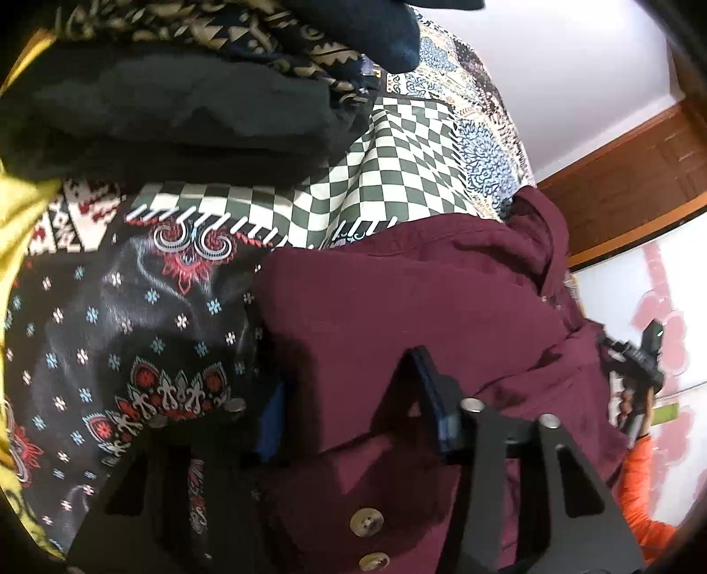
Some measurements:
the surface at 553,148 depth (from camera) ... 1545 millimeters
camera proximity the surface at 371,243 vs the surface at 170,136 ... the surface at 170,136
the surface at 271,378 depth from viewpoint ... 91 millimeters
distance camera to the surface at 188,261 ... 115 millimeters
